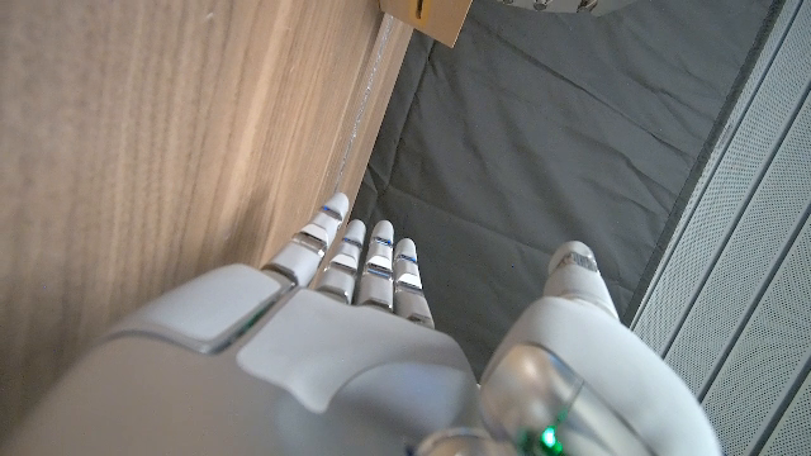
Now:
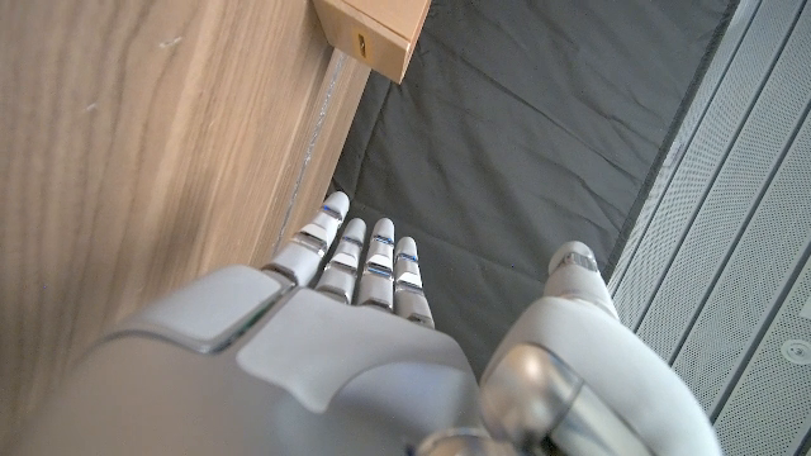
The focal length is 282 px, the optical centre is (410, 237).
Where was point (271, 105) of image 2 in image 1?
[335, 66]
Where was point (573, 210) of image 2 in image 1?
[617, 192]
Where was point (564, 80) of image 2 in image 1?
[607, 53]
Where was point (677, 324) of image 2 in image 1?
[730, 317]
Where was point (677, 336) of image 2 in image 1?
[730, 329]
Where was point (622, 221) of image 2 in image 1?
[672, 201]
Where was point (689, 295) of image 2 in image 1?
[744, 285]
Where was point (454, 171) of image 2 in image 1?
[490, 153]
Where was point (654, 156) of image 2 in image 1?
[708, 130]
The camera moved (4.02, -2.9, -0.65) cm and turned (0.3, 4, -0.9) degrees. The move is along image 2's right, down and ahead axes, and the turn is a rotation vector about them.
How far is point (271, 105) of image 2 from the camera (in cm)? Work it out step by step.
Same point in image 1: (335, 66)
Lens distortion: small, but non-square pixels can throw off triangulation
Depth by eye ≈ 23.9 cm
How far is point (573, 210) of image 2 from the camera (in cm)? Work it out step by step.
Same point in image 1: (617, 192)
Lens distortion: small
With the camera's turn undone = (617, 192) rotated by (-0.3, -4, 0.9) degrees = (589, 199)
Parallax in x = 589 - 573 = 16 px
Pixels from centre = 589 - 410 = 179 px
Depth = (focal length · move right - pixels from centre · move ahead) / parallax = (282 · 4.02 - 179 · (-0.65)) / 16 = (1133.64 - (-116.35)) / 16 = 1249.99 / 16 = 78.1 cm
